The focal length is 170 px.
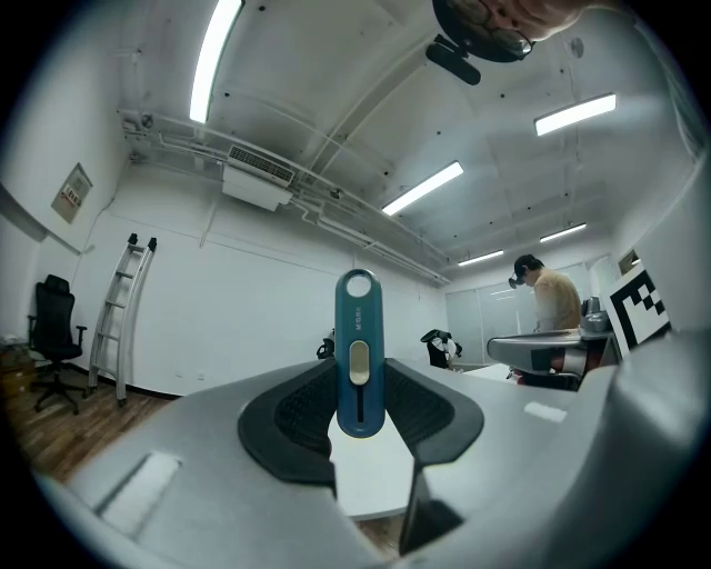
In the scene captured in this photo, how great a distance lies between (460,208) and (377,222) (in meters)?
1.48

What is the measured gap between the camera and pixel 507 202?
2157 mm

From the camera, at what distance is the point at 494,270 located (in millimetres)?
3139

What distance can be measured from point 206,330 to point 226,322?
19.6 centimetres

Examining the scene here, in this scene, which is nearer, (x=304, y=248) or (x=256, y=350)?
(x=256, y=350)

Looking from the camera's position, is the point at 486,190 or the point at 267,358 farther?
the point at 486,190

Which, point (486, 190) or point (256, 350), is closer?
point (256, 350)

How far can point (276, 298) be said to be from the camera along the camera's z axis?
156.8 cm

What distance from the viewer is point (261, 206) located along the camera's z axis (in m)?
1.60

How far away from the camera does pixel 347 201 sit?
6.489 ft

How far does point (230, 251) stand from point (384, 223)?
6.639ft

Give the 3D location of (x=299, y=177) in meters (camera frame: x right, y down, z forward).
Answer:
(-0.657, -1.185, 1.604)

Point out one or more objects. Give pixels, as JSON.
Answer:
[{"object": "knife", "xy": [360, 357]}]

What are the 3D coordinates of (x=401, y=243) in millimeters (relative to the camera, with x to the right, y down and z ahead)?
(744, -717, 2846)

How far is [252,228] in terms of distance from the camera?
1.53 metres

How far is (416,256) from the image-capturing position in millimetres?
3033

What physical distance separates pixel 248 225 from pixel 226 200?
1.243 ft

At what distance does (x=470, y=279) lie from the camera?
3.40 meters
